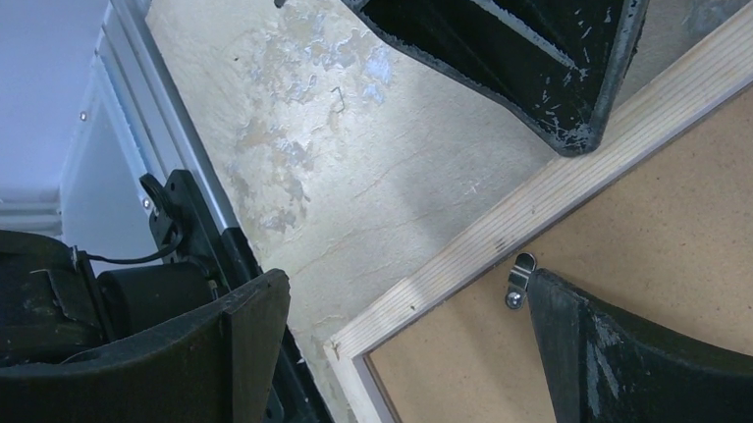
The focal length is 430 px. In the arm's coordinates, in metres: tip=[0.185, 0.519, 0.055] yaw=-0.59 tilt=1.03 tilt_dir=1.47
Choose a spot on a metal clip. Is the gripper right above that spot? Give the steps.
Metal clip: pixel (522, 270)
Where the gripper would land: (444, 271)
Gap right in the picture ≈ 0.029 m
Gap up in the picture ≈ 0.003 m
Picture right, in the arm's axes = (cos(yaw), sin(yaw)) = (cos(-0.59), sin(-0.59)) = (0.831, -0.556)
Picture up, in the arm's axes = (-sin(yaw), cos(yaw)) = (0.556, 0.831)
Move = gap right × picture right + gap up × picture up = 0.029 × (0.831, -0.556) + 0.003 × (0.556, 0.831) = (0.026, -0.014) m
Goal = tip + move = (0.185, 0.519) + (0.026, -0.014) = (0.211, 0.505) m
Distance to move = √(0.026² + (-0.014)²) = 0.030 m
Lined up (within 0.02 m)? 0.030 ≥ 0.02, so no
